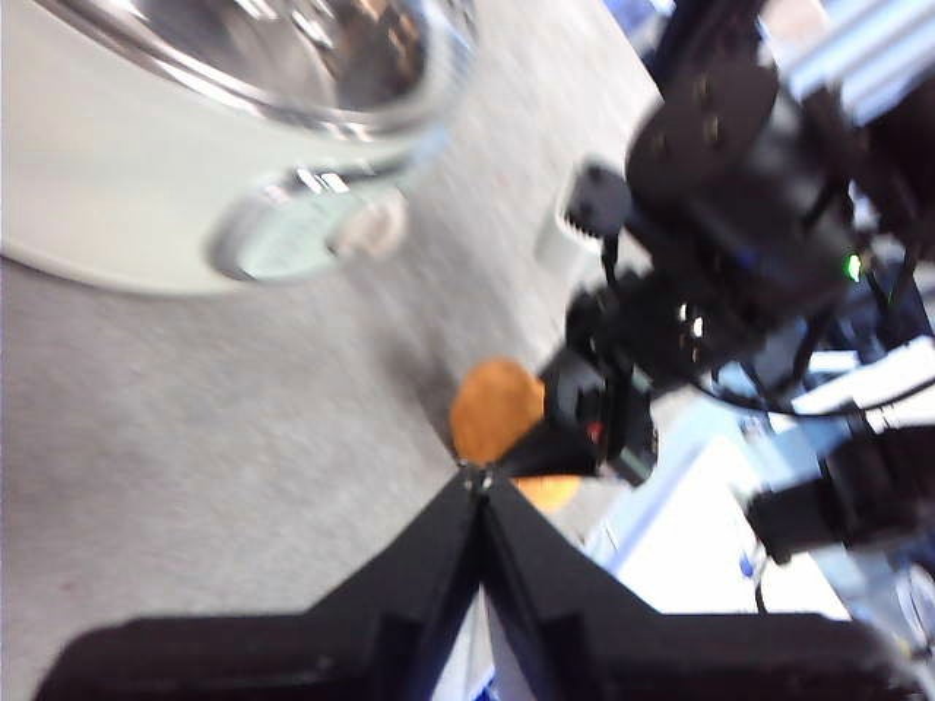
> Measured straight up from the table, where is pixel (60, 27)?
It's 130 mm up.
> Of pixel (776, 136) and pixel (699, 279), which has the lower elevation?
It's pixel (699, 279).
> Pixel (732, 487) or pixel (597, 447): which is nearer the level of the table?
It's pixel (732, 487).
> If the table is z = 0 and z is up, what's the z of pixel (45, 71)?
It's 115 mm up.
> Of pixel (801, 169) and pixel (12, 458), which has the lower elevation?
Pixel (12, 458) is lower.
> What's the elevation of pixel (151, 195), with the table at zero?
Its height is 86 mm.
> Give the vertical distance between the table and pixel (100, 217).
It's 67 mm up.
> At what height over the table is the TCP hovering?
The tips are 183 mm up.
